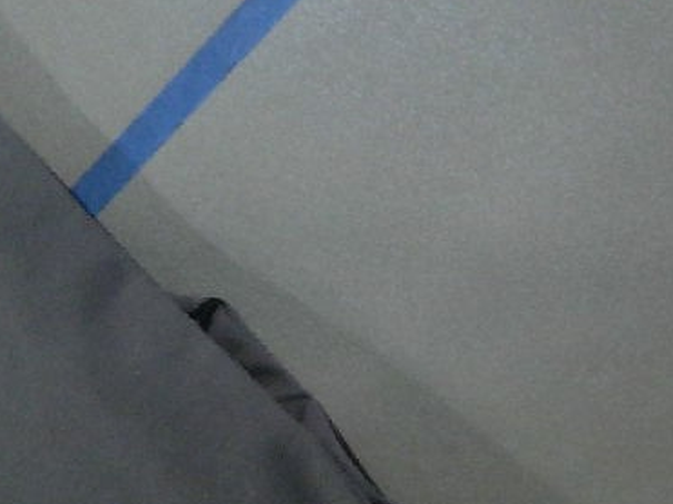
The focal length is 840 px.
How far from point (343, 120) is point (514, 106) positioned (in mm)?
39

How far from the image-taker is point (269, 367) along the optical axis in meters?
0.193

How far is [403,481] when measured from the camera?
179mm

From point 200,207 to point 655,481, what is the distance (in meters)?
0.120

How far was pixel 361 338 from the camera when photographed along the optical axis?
187 millimetres

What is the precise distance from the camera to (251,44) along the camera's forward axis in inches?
8.15

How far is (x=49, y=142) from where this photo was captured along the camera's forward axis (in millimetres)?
222

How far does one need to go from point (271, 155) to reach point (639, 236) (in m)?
0.086

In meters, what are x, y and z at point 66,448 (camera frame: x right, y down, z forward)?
(-0.063, 0.046, 0.203)

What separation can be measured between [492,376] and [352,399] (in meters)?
0.032

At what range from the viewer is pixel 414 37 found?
0.193 meters

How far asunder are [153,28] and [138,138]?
2.8 cm

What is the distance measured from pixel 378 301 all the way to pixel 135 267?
6.1 cm

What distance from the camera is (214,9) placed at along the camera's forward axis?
212mm

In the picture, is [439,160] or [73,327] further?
[73,327]

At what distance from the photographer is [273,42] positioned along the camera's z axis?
0.673 feet

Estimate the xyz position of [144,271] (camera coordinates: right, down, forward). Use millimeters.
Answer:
(-46, 5, 208)

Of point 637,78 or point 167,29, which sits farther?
point 167,29

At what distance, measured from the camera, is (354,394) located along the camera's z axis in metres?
0.186

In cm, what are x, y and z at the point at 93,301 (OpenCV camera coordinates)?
(-5.8, 1.2, 20.8)

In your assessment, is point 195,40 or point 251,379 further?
point 195,40
